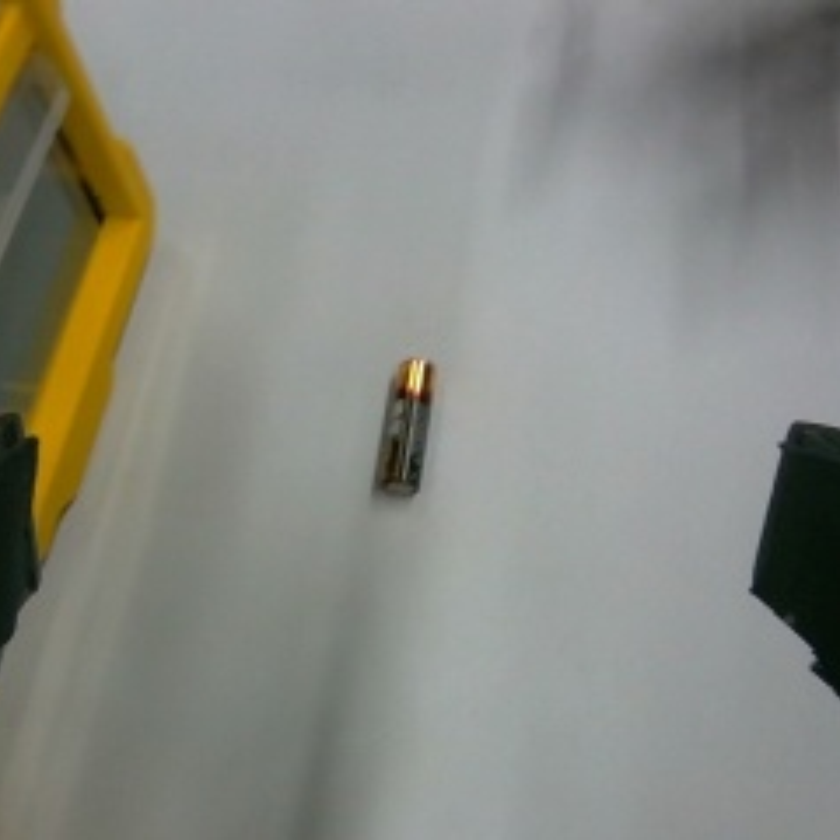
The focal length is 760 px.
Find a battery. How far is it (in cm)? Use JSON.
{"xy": [411, 397], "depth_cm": 27.7}
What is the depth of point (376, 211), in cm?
32.6
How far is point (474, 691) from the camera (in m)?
0.24
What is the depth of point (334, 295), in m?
0.31
